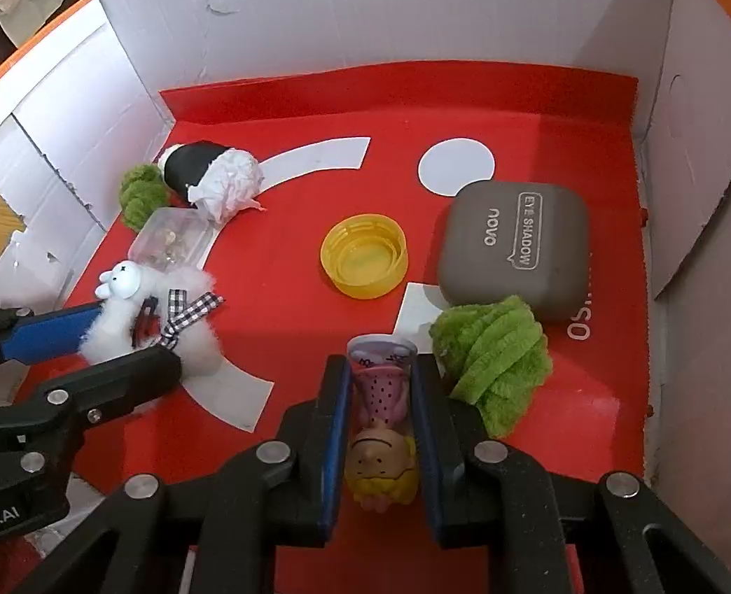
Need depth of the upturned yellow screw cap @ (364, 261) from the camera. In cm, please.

about 15.3 cm

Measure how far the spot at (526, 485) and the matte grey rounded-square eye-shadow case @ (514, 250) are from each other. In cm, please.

about 7.4 cm

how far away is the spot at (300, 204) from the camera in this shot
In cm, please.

about 18.2 cm

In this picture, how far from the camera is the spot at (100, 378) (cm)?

about 11.5 cm

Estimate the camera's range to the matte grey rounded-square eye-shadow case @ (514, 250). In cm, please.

about 12.4 cm

